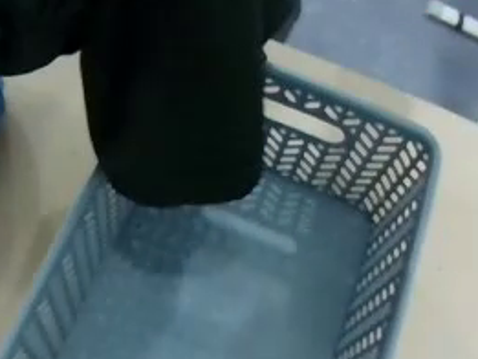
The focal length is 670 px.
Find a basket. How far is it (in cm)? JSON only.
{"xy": [184, 343], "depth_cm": 51.8}
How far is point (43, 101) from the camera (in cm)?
60.1
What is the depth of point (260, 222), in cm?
56.1
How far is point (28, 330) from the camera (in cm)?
40.6
